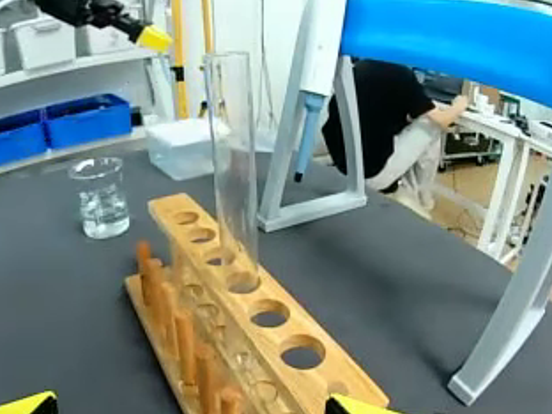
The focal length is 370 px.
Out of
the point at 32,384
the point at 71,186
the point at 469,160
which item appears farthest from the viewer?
the point at 469,160

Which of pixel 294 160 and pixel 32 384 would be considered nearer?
pixel 32 384

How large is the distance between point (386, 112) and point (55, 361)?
1.568 m

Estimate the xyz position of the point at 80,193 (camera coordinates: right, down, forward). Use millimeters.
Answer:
(-219, -21, 383)

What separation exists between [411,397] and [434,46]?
0.261m

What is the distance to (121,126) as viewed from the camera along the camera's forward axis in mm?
1683

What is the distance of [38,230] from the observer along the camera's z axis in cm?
41.9

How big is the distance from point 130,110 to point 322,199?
1489 mm

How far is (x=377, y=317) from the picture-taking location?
0.309 metres

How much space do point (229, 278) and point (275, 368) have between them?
0.066 meters

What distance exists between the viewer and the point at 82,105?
194.8 centimetres

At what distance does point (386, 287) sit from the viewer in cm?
34.9

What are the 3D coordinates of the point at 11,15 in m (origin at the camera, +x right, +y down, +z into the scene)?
(-1.340, -1.151, 1.482)

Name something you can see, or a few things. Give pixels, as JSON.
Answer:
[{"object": "rack", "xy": [248, 367]}]

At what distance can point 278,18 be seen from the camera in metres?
2.559

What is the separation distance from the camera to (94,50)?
152.5 centimetres

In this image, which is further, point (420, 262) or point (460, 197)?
point (460, 197)

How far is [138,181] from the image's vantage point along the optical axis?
0.566m
